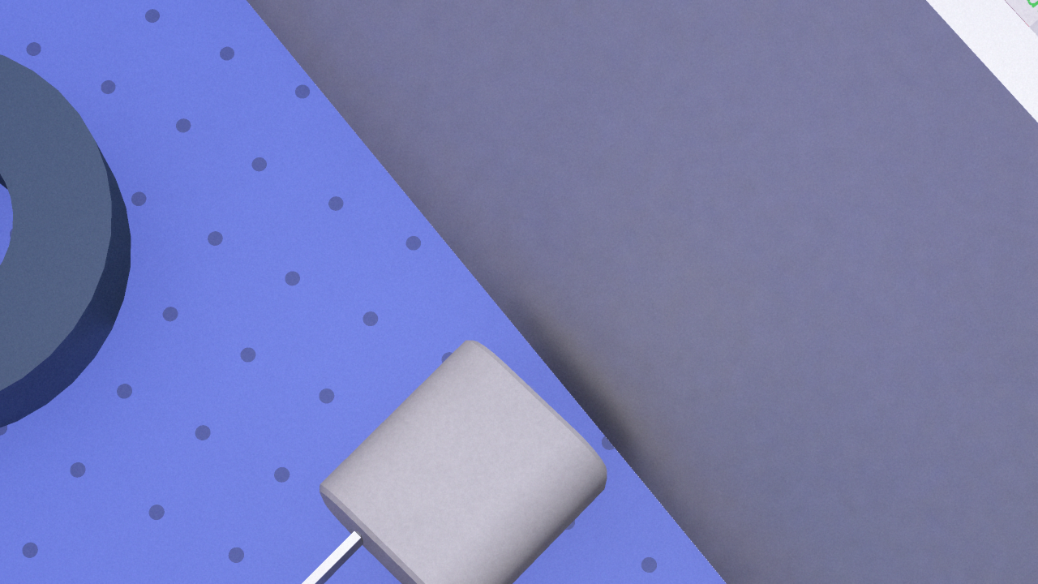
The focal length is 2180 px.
Comparing how far the surface at (950, 168) and the surface at (789, 579) are from the camera, the nearer is the surface at (950, 168).
The z-distance from the camera to the surface at (1022, 123) is 15.0 cm.
The camera sees the surface at (915, 304) at a depth of 19.3 cm.
The distance between the lens and the surface at (683, 260) is 25.0 cm.
Ranking the surface at (539, 556) and the surface at (440, 119) by depth, the farther comes out as the surface at (539, 556).
The surface at (950, 168) and the surface at (539, 556) are 20.4 cm apart.
